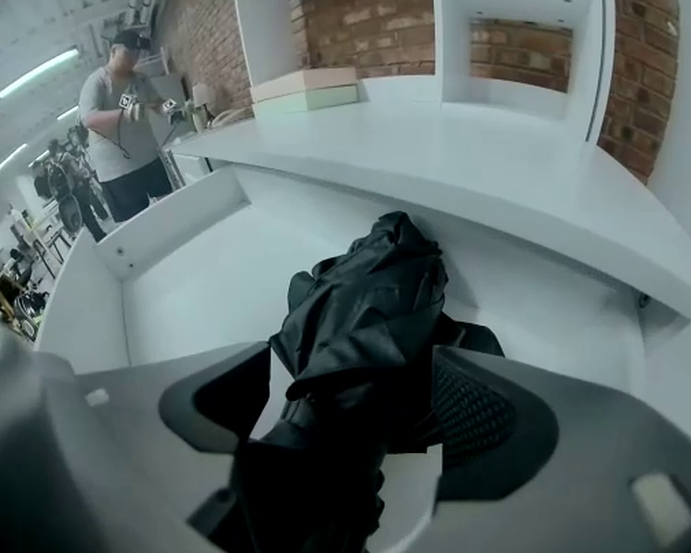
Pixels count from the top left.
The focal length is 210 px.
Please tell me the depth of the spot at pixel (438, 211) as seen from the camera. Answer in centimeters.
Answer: 14 centimeters
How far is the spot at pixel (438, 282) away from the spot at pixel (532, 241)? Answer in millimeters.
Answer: 70 millimeters
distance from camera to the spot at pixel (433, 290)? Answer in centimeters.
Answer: 13 centimeters
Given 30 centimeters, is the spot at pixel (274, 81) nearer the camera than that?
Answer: No
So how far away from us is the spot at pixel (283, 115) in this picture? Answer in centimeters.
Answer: 50 centimeters
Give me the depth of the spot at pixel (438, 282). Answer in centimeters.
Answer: 13 centimeters
